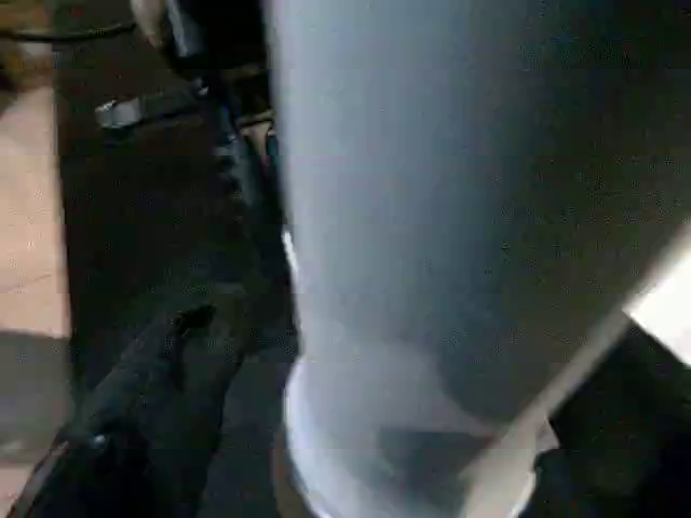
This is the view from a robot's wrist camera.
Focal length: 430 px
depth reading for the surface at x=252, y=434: 21.7 centimeters
